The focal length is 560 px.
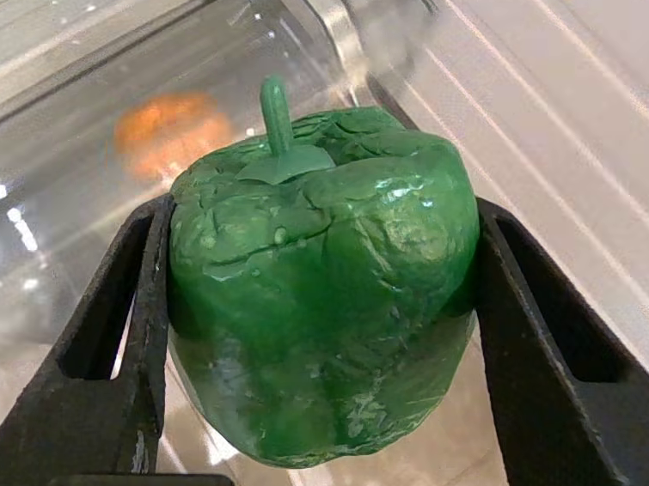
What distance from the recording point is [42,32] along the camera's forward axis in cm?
48.4

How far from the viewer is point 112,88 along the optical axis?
0.54 metres

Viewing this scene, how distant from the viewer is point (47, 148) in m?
0.51

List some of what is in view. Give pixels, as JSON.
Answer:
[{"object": "green pepper", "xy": [315, 290]}]

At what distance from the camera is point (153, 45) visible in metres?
0.55

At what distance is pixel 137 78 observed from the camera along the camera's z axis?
54.0 cm

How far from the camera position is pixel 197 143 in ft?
1.30

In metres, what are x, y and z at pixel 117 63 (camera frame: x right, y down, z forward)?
(-0.211, -0.184, 0.543)

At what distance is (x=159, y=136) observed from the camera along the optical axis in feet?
1.31

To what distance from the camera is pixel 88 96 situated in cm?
53.1

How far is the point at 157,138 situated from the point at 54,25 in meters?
0.20

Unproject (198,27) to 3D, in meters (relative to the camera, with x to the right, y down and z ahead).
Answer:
(-0.131, -0.224, 0.560)
